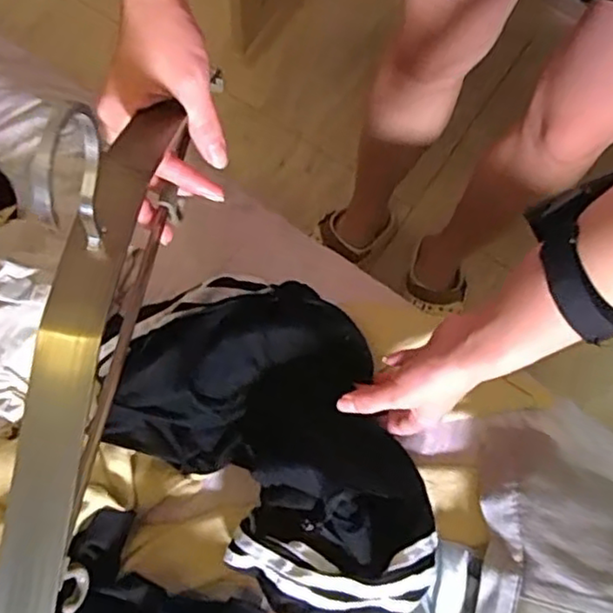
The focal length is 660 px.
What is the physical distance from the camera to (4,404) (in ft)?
1.871

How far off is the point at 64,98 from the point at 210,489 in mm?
483

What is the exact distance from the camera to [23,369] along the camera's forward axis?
56.8 cm

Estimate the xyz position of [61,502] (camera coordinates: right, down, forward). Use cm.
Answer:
(-11.5, 9.2, 30.9)

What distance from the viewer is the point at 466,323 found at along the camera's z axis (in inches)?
17.95

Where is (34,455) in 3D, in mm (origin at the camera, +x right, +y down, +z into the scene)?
(-127, 69, 307)

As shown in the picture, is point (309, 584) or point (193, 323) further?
point (193, 323)

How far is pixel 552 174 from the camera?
0.781 meters

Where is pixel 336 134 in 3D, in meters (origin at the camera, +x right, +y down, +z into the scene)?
(0.056, -0.316, 1.228)

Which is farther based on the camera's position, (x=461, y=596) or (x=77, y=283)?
(x=461, y=596)

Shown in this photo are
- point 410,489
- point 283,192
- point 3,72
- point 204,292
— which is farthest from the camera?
point 283,192

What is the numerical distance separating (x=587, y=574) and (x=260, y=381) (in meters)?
0.292

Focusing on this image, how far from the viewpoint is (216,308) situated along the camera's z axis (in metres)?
0.580

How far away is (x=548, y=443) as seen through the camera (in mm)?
548

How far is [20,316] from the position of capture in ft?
1.886

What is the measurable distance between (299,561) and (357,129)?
36.11 inches

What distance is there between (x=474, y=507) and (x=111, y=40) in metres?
1.073

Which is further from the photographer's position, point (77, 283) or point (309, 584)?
point (309, 584)

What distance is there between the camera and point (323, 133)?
1.221 m

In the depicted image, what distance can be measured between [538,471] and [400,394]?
14.7 centimetres

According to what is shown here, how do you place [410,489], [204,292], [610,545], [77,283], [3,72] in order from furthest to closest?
[3,72] > [204,292] > [410,489] > [610,545] > [77,283]

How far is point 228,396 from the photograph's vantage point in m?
0.575

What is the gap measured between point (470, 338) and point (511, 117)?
886mm
